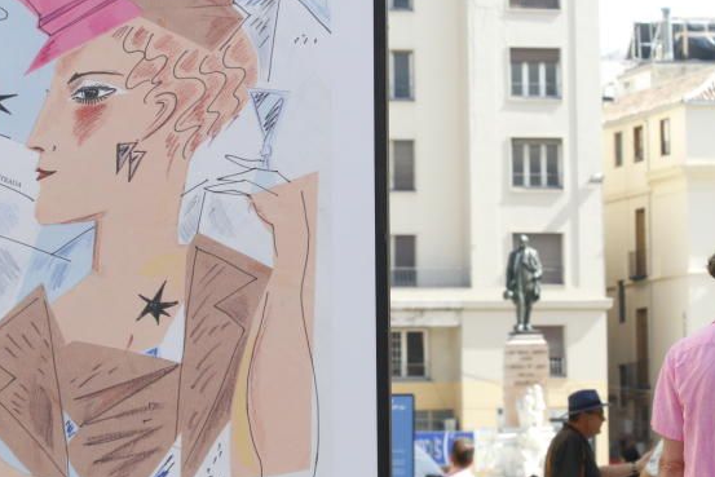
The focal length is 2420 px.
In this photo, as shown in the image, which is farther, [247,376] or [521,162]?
[521,162]

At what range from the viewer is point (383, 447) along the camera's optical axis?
19.9ft

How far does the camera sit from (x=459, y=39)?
6739 centimetres

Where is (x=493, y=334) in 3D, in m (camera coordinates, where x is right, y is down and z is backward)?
(3.78, 2.66, -67.23)

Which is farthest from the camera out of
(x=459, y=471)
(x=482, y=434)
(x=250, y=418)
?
(x=482, y=434)

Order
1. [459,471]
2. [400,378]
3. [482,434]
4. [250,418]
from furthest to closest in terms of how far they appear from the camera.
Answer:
[400,378] > [482,434] > [459,471] > [250,418]

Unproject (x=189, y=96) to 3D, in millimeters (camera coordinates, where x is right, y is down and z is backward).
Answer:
(-423, -358, -6080)

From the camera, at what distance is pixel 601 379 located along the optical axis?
6852 cm

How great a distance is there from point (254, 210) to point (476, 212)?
200 ft

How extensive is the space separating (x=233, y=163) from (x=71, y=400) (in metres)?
0.71

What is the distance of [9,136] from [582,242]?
6260 centimetres

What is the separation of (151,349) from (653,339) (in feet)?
239

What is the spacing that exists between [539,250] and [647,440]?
35.3 feet

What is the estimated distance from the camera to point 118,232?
19.9 ft

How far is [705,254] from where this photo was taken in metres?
76.6

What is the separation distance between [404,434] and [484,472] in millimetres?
35626

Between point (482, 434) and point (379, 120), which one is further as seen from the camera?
point (482, 434)

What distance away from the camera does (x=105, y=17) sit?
20.2 ft

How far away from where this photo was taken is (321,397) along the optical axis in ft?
19.8

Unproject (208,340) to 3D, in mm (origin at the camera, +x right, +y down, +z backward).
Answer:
(-370, 254, -6027)

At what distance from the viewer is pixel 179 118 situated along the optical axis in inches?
239

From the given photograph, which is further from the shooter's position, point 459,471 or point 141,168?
point 459,471

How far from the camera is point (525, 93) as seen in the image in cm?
6739
